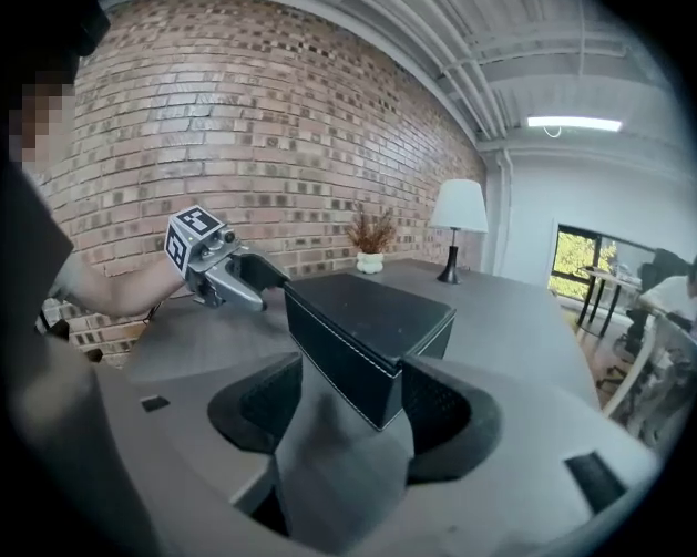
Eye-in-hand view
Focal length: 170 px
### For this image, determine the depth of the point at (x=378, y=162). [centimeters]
The distance from the camera to the point at (x=378, y=162) is 84.5 centimeters.

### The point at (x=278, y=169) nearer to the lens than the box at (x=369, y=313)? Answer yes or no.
No

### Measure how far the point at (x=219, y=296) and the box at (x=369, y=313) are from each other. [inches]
distance from the point at (x=219, y=296) to the box at (x=369, y=313) is roughly 8.1 inches

